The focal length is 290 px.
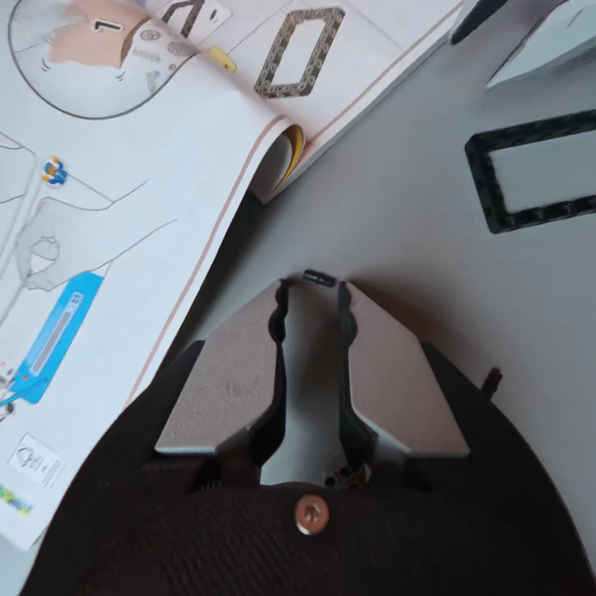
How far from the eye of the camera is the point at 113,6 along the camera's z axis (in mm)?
142

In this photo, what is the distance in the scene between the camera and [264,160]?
6.07 inches

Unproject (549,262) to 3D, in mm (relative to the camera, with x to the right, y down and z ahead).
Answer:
(138, -19, 153)

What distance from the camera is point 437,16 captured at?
175 mm

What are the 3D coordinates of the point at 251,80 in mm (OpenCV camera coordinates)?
(-25, -122, 173)

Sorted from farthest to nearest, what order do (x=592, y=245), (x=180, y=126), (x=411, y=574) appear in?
(x=592, y=245) > (x=180, y=126) > (x=411, y=574)

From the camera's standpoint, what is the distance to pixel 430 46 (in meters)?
0.172

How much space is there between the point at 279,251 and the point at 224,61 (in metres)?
0.114

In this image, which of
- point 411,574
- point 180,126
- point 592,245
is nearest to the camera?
point 411,574

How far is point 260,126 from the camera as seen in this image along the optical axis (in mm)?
121

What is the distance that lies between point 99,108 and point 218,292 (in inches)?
3.60

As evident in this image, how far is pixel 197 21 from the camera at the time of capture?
178 millimetres

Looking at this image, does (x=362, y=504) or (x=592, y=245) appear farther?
(x=592, y=245)

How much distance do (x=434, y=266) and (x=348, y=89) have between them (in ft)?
0.367

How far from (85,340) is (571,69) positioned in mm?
307

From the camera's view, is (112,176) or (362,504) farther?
(112,176)

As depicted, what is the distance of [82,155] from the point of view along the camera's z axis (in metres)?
0.136

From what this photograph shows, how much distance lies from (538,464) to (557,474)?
124 mm

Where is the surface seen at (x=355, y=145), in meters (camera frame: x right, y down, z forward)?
(0.033, -0.086, 0.168)

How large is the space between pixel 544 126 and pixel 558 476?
187mm

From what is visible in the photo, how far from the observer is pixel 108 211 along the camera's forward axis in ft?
0.446

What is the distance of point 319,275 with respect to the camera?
154 mm

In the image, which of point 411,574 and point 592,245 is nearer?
point 411,574
